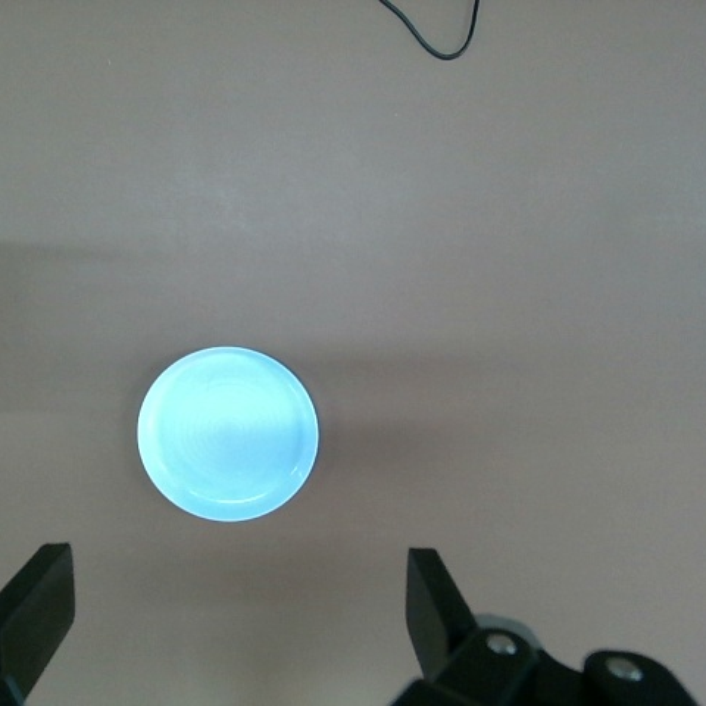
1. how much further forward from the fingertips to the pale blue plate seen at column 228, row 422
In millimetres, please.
433 millimeters from the fingertips.
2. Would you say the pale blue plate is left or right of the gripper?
Left, that's it.
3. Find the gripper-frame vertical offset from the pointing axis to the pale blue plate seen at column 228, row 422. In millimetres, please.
Shift 62 millimeters down.
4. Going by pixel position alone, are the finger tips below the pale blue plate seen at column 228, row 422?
Yes.
